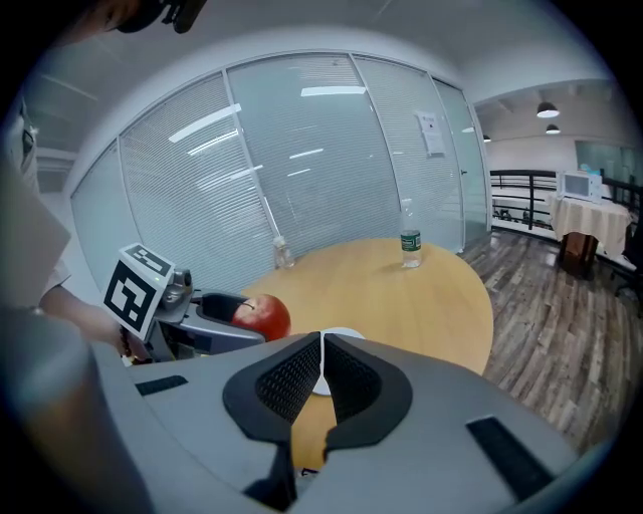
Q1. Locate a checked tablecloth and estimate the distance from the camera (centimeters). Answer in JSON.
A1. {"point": null, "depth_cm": null}

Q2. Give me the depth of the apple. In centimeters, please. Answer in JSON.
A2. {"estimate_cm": 16.9}

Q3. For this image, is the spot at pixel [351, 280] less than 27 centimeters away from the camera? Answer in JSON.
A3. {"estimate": false}

